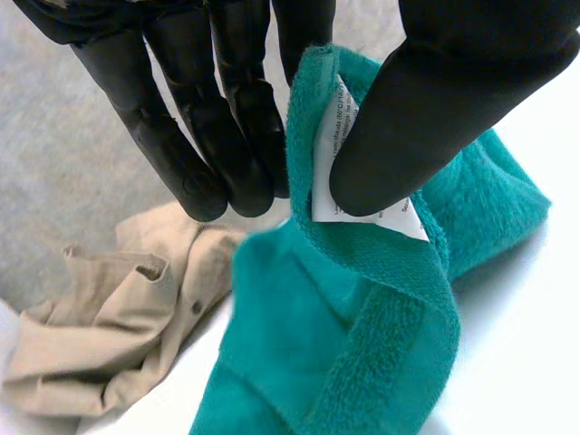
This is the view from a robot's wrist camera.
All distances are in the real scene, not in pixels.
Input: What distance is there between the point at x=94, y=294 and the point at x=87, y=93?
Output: 29.6 cm
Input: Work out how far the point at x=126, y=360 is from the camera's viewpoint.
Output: Depth: 39.5 cm.
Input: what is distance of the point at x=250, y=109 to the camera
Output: Close to 13.5 cm.
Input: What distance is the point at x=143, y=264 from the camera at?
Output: I'd estimate 38.8 cm.
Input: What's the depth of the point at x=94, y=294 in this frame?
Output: 40.3 cm from the camera.
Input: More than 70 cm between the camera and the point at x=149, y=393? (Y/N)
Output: N
